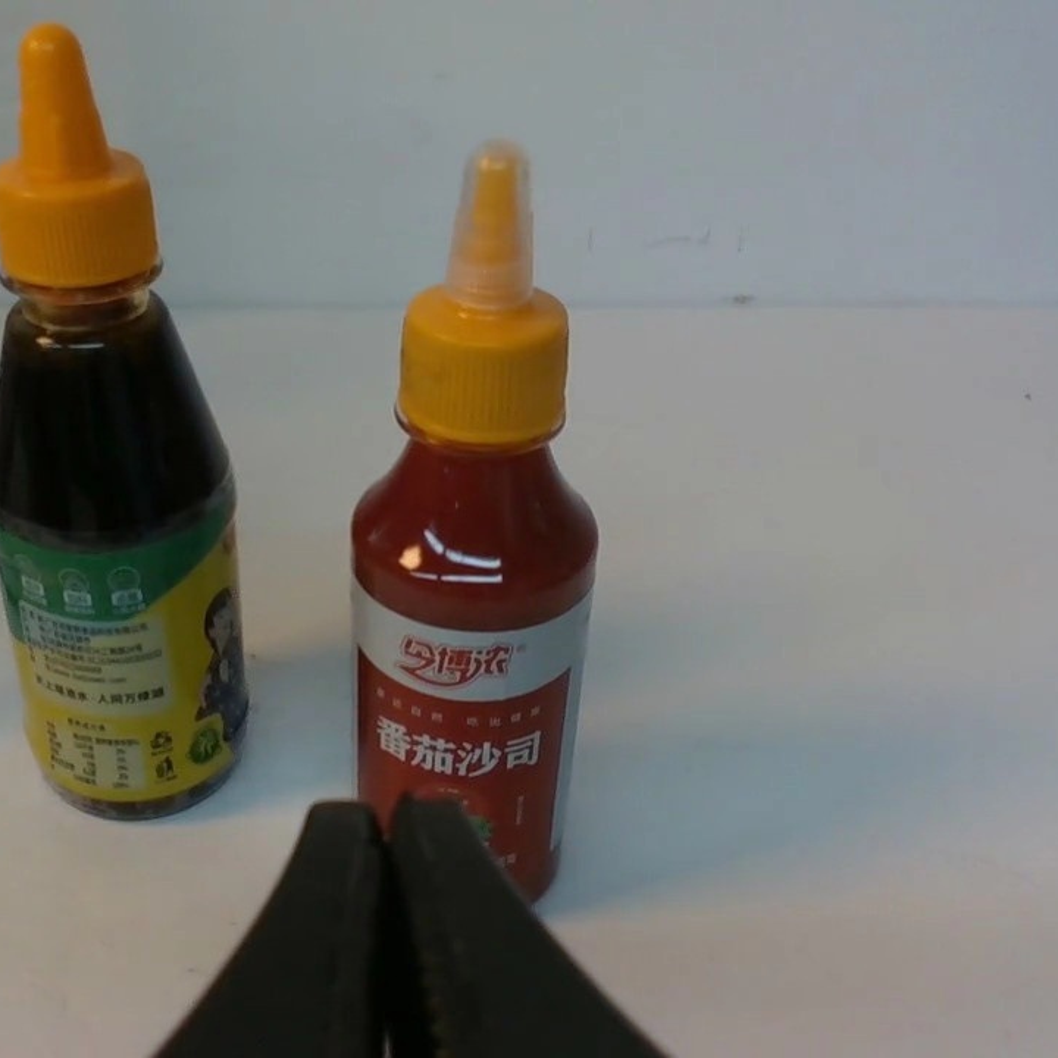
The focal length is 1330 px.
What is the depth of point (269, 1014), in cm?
8.0
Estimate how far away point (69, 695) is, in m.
0.314
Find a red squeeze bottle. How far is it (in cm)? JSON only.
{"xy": [475, 588], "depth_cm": 25.1}
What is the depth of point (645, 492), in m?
0.473
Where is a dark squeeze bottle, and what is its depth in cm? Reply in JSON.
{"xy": [109, 501], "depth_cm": 28.0}
